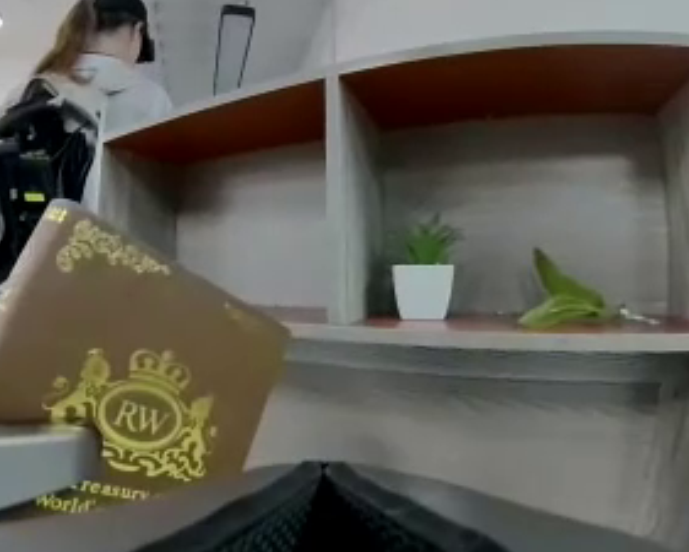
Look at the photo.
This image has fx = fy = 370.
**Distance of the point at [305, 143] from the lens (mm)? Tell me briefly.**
Depth: 436 millimeters.

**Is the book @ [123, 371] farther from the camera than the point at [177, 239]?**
no

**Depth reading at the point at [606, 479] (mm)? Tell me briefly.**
Its depth is about 316 millimeters.

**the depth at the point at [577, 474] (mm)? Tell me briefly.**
Its depth is about 328 millimeters.

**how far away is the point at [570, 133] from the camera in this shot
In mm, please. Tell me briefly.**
333 millimeters, roughly.

